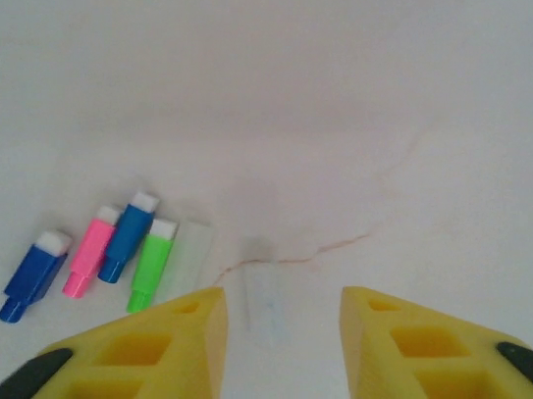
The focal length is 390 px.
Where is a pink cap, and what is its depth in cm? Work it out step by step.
Location: (90, 250)
Edge pixels: (70, 296), (112, 207)
Size in the image = √((112 - 70)² + (296 - 207)²) = 98 px
True size ≈ 4.2 cm
Depth = focal length · true size / size in the image = 390 · 4.2 / 98 = 16.7 cm
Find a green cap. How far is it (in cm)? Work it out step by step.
Location: (151, 264)
Edge pixels: (137, 263), (163, 270)
Size in the image = √((163 - 137)² + (270 - 263)²) = 27 px
True size ≈ 1.2 cm
Depth = focal length · true size / size in the image = 390 · 1.2 / 27 = 17.3 cm
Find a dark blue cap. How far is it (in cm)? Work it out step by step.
Location: (33, 274)
Edge pixels: (6, 322), (60, 232)
Size in the image = √((60 - 6)² + (322 - 232)²) = 105 px
True size ≈ 4.2 cm
Depth = focal length · true size / size in the image = 390 · 4.2 / 105 = 15.6 cm
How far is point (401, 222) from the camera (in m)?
0.191
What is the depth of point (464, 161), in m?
0.196
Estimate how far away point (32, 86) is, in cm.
18.2
